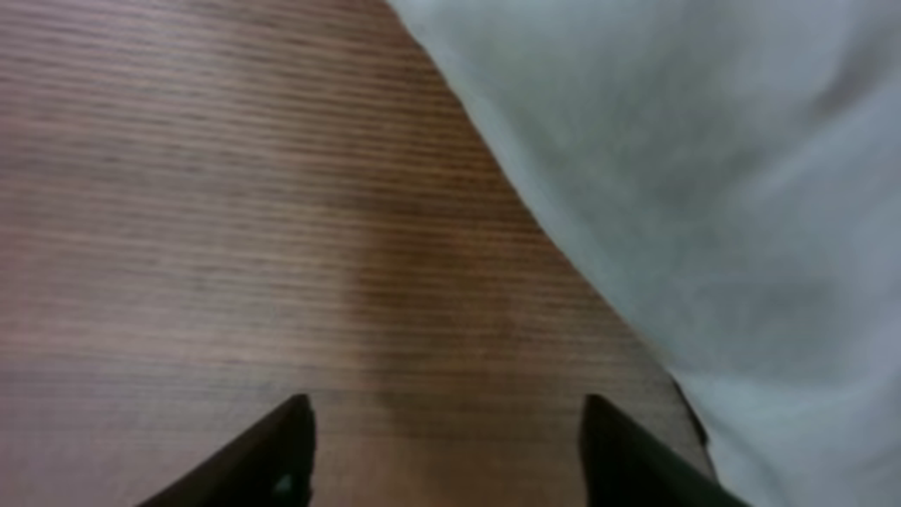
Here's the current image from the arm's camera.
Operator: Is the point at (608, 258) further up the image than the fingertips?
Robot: yes
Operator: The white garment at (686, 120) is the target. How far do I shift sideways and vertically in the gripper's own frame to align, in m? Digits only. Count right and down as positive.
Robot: 0.054, -0.054
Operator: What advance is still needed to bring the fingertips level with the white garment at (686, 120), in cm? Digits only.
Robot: 3.5
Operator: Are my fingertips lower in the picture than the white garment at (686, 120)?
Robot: yes
